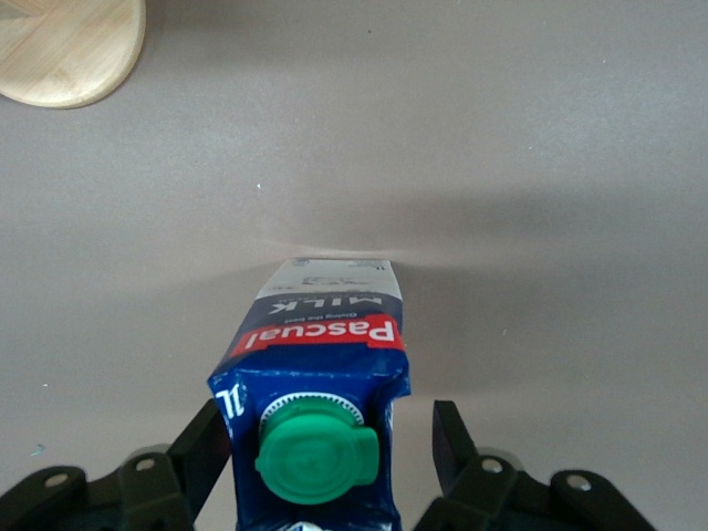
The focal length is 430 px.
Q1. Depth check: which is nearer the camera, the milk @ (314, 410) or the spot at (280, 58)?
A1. The milk @ (314, 410).

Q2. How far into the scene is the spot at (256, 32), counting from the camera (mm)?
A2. ~276 millimeters.

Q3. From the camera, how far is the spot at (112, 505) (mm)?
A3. ~101 millimeters.

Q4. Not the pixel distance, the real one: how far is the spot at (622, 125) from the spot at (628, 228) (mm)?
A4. ~73 millimeters.

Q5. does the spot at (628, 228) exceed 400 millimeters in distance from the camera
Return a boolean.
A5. False

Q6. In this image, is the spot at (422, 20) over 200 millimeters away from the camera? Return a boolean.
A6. True

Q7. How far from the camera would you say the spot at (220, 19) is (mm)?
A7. ~274 millimeters.

